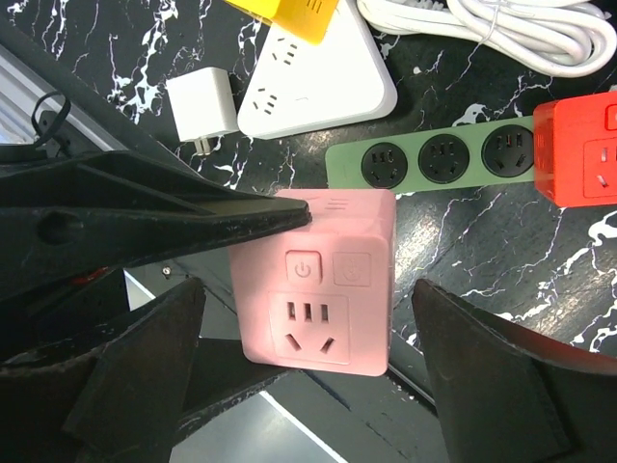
1. Which way should a wrist camera swing, right or left, to re-center its view from the green power strip to the red cube adapter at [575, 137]?
Options: left | right
right
2. After a horizontal flip of the picture, would the green power strip sit further to the right or left than the red cube adapter?
Options: right | left
right
3. Flicking between left and right images of a stereo camera here, which would appear to jump less: the green power strip or the red cube adapter?
Options: the red cube adapter | the green power strip
the green power strip
